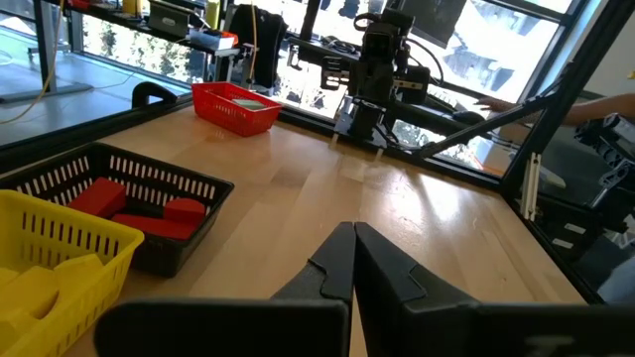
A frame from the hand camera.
Prompt: For the log: distance between point <49, 195> and point <163, 171>, in inches?
Response: Somewhere around 3.9 inches.

Prompt: Can you tell how far point <49, 195> is from the camera, in inches?
Response: It's roughly 11.4 inches from the lens.

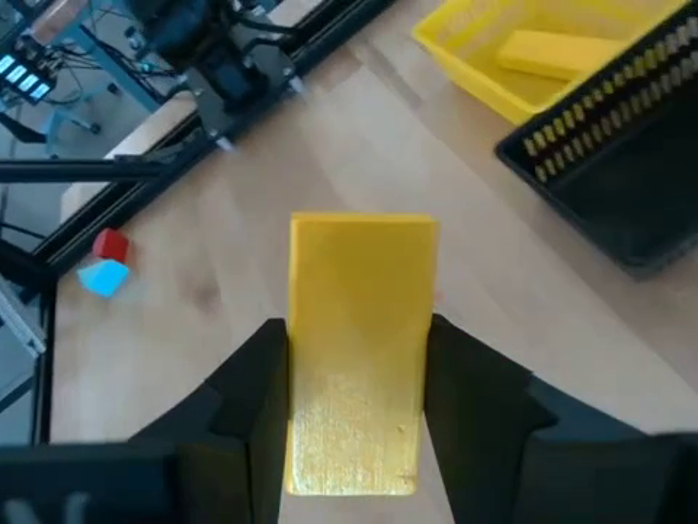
Prompt: For the log: distance between point <192, 147> and point <457, 152>, in inches?
Response: Somewhere around 12.5 inches.

Prompt: Can you tell how far point <598, 115> is from the camera, in inches?
Response: It's roughly 11.8 inches from the lens.

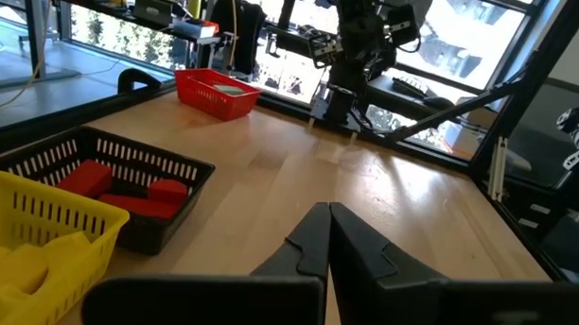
Prompt: For the log: distance between point <496, 107> and point <5, 135>, in inches?
Response: Somewhere around 37.0 inches.

Prompt: Can you tell how far point <548, 146> is from the camera, in inches?
Response: It's roughly 57.5 inches from the lens.

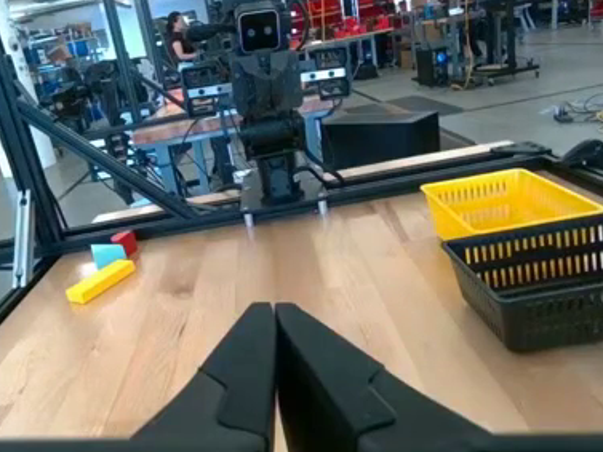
Prompt: For the log: distance between point <111, 364> and point <136, 157>, in inches?
Response: Somewhere around 69.7 inches.

Prompt: Can you tell how far point <491, 417> is from the camera, in inches?
Response: It's roughly 13.2 inches from the lens.

